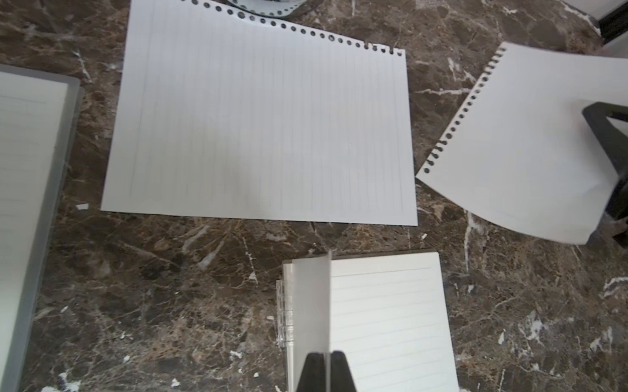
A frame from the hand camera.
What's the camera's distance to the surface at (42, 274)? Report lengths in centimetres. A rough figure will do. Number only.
18
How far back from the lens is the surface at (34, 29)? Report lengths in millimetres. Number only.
209
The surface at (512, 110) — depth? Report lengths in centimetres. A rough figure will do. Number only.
32
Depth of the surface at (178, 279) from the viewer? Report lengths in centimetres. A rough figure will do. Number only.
20
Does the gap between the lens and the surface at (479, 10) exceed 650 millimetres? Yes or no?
no
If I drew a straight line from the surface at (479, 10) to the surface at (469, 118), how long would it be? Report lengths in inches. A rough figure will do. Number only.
6
